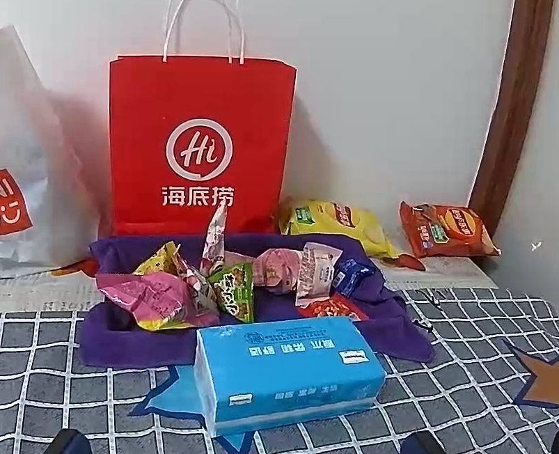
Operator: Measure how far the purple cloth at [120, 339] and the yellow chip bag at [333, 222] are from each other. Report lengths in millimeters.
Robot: It comes to 394mm.
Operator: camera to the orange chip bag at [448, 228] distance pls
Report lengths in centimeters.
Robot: It's about 74.3cm away.
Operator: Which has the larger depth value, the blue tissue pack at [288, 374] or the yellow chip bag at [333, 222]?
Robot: It would be the yellow chip bag.
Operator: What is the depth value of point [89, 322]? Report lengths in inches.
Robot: Roughly 15.1in from the viewpoint.
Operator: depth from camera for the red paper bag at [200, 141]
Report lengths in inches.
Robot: Somewhere near 21.1in.
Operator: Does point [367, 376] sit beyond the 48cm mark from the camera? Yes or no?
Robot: no
